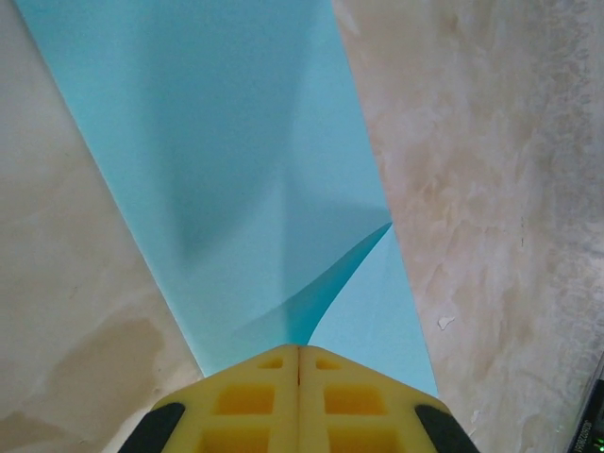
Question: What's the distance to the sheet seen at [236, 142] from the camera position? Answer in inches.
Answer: 4 inches

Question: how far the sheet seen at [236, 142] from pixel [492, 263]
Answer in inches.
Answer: 7 inches

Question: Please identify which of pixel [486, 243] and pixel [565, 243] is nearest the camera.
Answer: Pixel [486, 243]

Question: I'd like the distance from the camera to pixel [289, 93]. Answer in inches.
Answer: 5 inches

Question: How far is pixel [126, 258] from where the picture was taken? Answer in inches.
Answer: 4 inches

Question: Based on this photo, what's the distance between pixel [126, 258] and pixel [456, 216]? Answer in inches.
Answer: 6 inches

